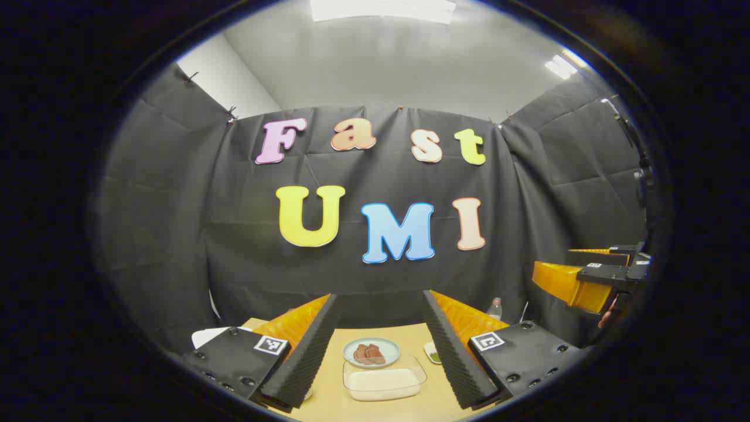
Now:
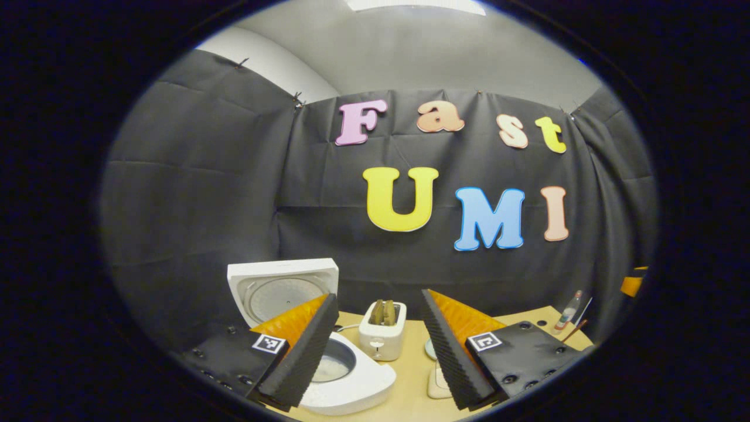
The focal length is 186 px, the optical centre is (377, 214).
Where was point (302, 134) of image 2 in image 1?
[228, 151]
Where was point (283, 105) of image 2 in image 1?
[216, 121]
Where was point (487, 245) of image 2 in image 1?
[396, 257]
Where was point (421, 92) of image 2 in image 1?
[343, 109]
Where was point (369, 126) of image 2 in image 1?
[286, 145]
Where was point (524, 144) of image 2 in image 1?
[437, 158]
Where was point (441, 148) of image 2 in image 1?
[351, 166]
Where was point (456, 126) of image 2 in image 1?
[368, 143]
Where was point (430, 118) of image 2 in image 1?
[345, 136]
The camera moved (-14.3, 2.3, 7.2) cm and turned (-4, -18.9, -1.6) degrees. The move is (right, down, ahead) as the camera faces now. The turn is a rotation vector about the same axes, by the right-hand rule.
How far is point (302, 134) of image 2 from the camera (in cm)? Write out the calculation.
Same point in image 1: (228, 151)
Lens distortion: too large to triangulate
Estimated depth ≈ 102.3 cm
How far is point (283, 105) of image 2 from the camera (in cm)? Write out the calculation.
Same point in image 1: (216, 121)
Lens distortion: too large to triangulate
Estimated depth ≈ 93.6 cm
